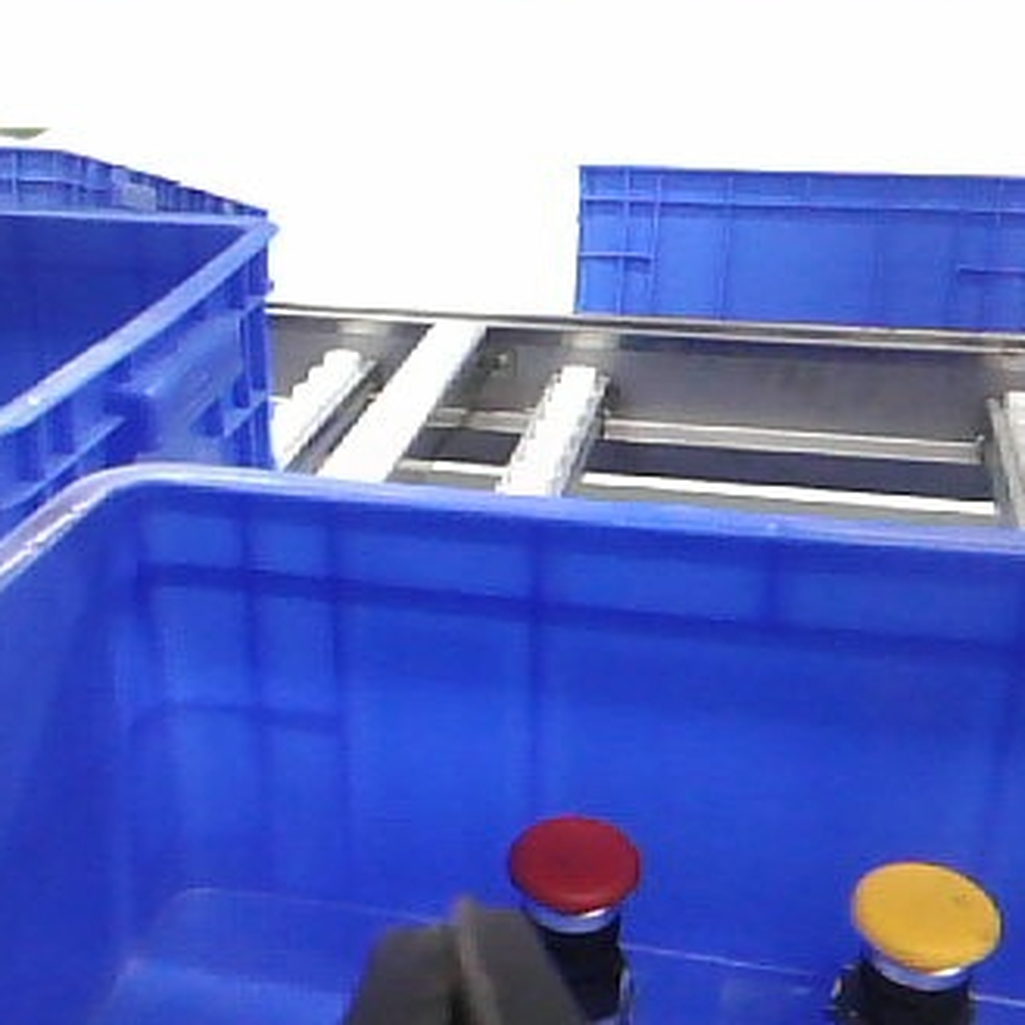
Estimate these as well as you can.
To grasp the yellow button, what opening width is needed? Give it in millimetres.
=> 36 millimeters
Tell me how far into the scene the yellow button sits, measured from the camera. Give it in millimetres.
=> 401 millimeters
